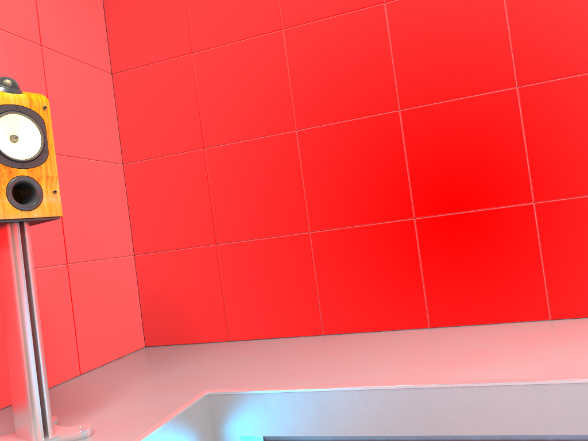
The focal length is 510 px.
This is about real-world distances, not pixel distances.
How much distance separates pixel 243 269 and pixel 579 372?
61.2 inches

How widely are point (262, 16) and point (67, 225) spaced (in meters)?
1.37

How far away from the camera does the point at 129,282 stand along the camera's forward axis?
8.84ft

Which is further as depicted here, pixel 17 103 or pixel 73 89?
pixel 73 89

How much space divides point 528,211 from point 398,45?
3.06 feet

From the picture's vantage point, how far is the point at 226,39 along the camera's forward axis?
102 inches

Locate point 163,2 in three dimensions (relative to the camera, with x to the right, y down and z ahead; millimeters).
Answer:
(-686, -1152, 2686)

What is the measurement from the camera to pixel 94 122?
2.60 m

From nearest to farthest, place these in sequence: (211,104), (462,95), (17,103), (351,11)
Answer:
(17,103) < (462,95) < (351,11) < (211,104)

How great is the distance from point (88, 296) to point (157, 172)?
0.73 m

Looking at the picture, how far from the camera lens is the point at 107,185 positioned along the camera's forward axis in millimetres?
2629

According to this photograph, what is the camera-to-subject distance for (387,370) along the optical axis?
1.74 metres

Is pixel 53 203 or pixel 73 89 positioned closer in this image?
pixel 53 203

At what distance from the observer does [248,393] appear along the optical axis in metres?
1.70

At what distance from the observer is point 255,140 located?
2.54 m

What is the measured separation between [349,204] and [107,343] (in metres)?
1.35

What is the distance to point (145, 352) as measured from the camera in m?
2.60

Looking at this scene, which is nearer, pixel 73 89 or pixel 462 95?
pixel 462 95

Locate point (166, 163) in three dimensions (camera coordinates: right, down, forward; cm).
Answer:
(-67, -30, 270)

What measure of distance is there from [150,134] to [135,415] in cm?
157

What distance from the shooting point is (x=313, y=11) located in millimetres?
2440

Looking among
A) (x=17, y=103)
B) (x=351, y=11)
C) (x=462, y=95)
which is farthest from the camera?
(x=351, y=11)

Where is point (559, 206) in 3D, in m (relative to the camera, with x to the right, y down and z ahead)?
(1.11, -0.06, 2.13)
